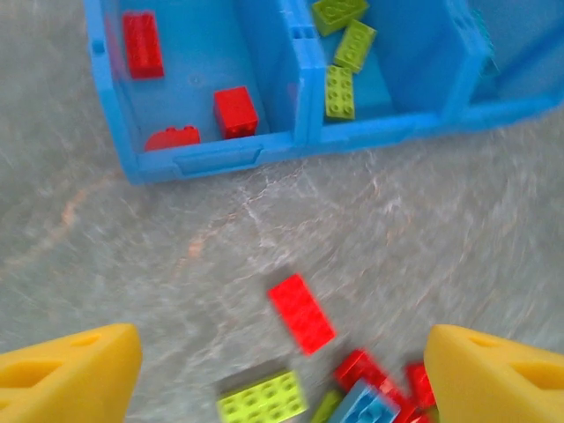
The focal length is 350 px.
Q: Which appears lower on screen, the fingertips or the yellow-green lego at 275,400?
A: the yellow-green lego at 275,400
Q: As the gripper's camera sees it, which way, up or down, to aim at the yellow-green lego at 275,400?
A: down
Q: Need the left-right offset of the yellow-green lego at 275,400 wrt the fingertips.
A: left 0.5 cm
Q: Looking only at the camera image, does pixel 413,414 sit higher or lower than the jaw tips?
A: lower
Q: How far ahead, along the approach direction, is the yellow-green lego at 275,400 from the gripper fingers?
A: 11.2 cm
